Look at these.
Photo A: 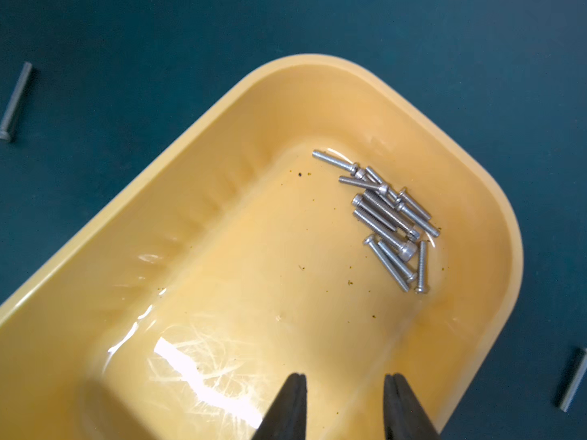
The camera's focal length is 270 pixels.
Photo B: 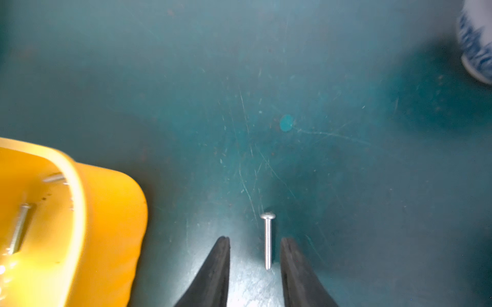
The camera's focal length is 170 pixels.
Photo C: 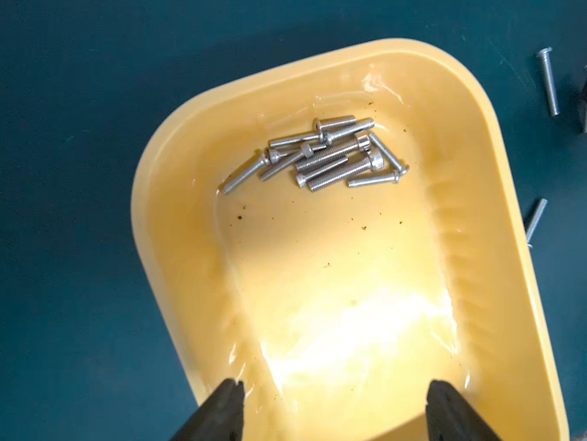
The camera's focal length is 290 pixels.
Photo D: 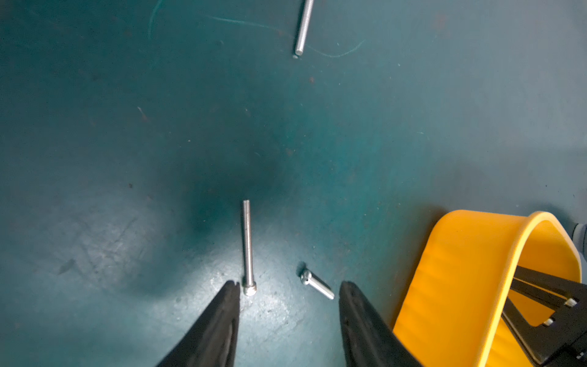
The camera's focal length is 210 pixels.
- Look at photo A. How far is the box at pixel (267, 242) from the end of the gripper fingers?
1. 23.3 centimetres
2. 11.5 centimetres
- 2
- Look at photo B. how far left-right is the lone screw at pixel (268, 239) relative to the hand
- 1.6 centimetres to the right
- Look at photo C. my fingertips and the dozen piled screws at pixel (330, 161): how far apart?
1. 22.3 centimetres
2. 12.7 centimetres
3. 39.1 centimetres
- 2
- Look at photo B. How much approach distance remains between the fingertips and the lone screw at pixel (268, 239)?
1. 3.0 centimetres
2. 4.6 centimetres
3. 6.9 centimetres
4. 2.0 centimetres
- 1
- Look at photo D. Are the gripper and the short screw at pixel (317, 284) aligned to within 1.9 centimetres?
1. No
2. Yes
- 1
